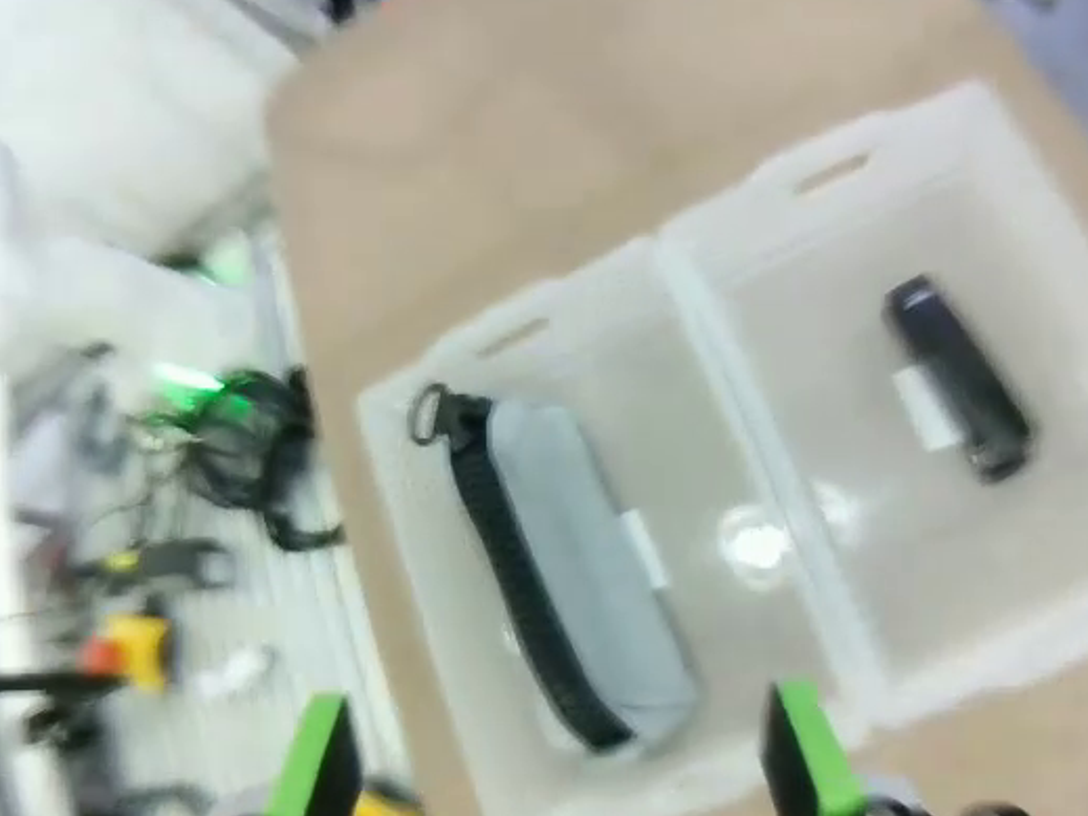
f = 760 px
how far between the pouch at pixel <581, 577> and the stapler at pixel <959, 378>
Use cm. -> 23.8 cm
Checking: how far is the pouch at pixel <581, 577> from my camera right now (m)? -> 0.438 m
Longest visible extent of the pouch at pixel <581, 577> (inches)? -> 8.5 in
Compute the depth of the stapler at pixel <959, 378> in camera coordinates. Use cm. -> 35.1 cm
